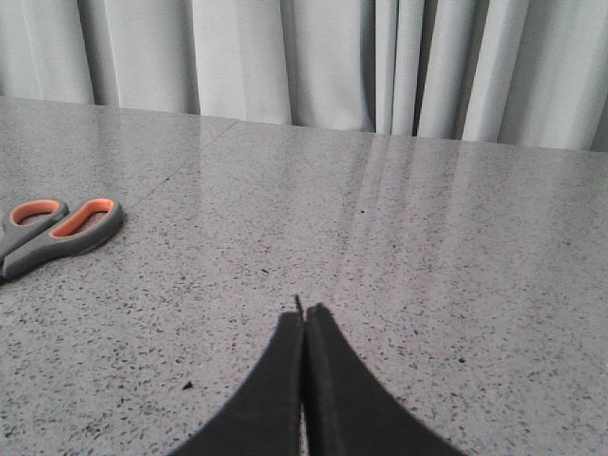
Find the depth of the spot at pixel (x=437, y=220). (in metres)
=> About 0.376 m.
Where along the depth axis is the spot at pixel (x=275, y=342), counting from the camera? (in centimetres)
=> I'd estimate 9.5 cm.
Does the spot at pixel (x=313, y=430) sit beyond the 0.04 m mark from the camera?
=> yep
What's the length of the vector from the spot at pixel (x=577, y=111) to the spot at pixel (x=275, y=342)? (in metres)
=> ~0.606 m
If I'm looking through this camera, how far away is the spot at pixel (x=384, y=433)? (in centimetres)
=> Looks like 6.5 cm.
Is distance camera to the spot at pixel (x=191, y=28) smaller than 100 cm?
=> yep
